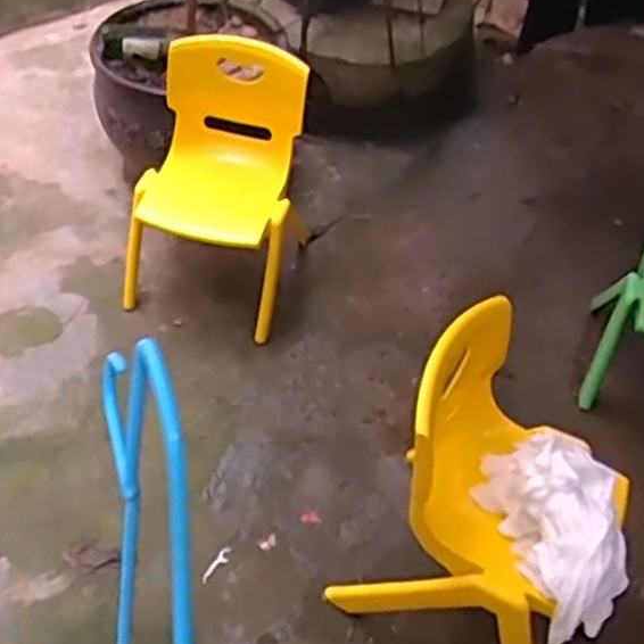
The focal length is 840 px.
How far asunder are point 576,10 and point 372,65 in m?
0.441

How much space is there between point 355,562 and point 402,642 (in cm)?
14.4

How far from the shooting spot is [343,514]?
4.891 feet

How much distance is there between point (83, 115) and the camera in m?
2.013

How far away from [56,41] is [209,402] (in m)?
1.216

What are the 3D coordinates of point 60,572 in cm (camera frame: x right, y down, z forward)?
(-42.5, 40.5, 136.2)

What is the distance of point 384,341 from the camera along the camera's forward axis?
1744 millimetres

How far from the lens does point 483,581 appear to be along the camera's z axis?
1.194 metres

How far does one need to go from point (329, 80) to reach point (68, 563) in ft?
3.858

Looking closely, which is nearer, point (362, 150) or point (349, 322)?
point (349, 322)

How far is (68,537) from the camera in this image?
1409 mm

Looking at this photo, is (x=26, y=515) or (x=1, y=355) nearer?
(x=26, y=515)

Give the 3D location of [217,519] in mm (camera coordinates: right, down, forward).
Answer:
(-183, 340, 1475)

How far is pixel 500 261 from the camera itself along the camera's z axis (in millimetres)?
2008

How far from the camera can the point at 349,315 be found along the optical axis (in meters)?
1.761

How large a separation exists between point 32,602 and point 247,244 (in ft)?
2.313

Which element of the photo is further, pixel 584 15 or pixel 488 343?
pixel 584 15

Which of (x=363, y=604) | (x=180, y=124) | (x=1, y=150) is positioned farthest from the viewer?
(x=1, y=150)

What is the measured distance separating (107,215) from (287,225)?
0.452 meters

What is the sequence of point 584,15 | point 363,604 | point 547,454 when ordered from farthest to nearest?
1. point 584,15
2. point 363,604
3. point 547,454

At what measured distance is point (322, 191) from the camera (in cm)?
199.4

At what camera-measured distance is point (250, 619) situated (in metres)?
1.376

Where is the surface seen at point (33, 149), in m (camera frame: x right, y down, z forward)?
(-0.700, -0.418, 1.957)
